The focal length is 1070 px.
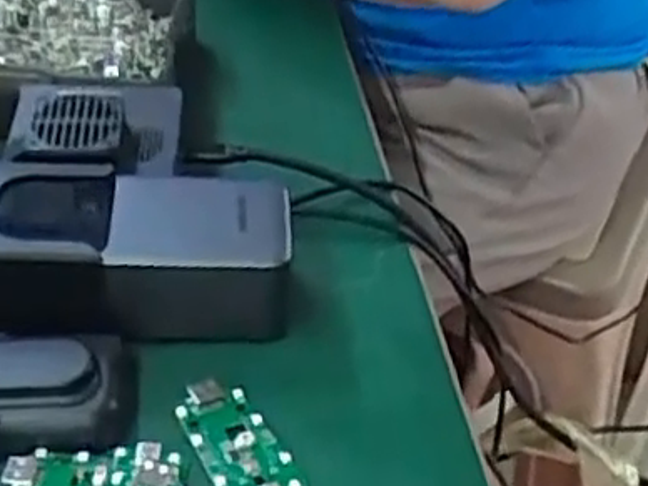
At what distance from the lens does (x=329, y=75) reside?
648 millimetres

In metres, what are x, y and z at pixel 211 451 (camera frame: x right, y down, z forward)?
(-0.044, 0.081, 0.416)

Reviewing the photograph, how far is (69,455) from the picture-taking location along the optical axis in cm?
41.2

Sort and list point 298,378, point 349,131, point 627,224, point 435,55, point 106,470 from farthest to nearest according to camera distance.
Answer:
point 627,224 → point 435,55 → point 349,131 → point 298,378 → point 106,470

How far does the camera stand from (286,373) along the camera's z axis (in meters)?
0.458

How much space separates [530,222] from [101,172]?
401 mm

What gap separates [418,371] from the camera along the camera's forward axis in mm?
454

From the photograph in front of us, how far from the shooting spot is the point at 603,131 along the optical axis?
76.9cm

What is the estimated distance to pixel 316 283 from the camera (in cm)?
49.6

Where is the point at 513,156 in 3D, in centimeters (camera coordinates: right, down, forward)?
(13.4, -6.1, 75.6)

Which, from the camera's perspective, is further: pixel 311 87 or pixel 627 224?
pixel 627 224

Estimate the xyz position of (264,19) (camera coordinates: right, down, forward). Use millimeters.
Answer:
(-37, -139, 664)

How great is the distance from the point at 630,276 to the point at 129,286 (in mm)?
521

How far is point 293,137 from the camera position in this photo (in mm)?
619

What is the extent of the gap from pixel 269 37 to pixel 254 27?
0.012 meters

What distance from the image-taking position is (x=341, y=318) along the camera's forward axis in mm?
482

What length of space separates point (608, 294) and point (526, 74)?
205mm

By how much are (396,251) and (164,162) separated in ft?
0.389

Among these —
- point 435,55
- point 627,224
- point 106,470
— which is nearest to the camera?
point 106,470

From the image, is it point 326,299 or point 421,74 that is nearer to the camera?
point 326,299

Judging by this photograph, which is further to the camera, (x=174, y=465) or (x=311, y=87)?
(x=311, y=87)

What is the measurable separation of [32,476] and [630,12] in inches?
21.51

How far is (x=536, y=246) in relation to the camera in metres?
0.792
